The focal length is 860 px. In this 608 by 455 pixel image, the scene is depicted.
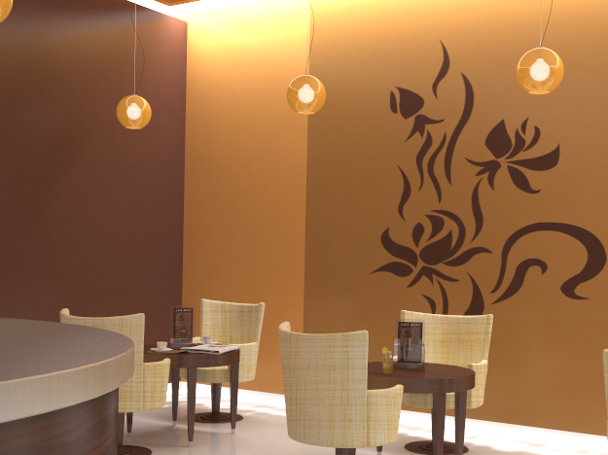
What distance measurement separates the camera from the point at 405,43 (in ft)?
24.8

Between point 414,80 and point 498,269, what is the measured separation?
5.92ft

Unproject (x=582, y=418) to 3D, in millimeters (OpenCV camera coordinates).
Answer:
(2152, 1477, 6559)

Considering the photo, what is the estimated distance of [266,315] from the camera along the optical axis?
27.2 feet

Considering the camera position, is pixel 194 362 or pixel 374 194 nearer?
pixel 194 362

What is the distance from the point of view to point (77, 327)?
3614 mm

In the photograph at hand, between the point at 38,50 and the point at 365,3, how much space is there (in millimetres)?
2854

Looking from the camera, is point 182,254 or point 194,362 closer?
point 194,362

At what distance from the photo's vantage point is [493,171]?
7.06 metres

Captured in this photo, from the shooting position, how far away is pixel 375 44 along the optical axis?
7745 millimetres

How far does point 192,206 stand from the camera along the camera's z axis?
8877mm

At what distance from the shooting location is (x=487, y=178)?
709 centimetres

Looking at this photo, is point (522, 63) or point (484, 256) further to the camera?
point (484, 256)

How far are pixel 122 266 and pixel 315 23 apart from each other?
115 inches

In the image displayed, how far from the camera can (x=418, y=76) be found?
24.6 feet

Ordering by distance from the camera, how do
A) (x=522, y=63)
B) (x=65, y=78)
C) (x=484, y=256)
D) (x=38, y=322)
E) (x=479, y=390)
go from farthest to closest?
(x=65, y=78)
(x=484, y=256)
(x=479, y=390)
(x=522, y=63)
(x=38, y=322)

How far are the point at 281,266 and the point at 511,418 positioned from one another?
8.51 feet

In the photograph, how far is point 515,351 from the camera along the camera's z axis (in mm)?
6886

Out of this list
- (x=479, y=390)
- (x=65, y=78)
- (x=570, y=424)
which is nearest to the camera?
(x=479, y=390)

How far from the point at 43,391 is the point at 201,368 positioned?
5.05 m

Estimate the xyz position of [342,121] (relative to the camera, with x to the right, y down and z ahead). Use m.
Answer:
(0.36, -0.96, 7.90)

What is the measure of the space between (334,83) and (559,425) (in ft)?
11.8

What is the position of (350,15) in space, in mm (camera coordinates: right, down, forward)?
(424, -1915, 7901)
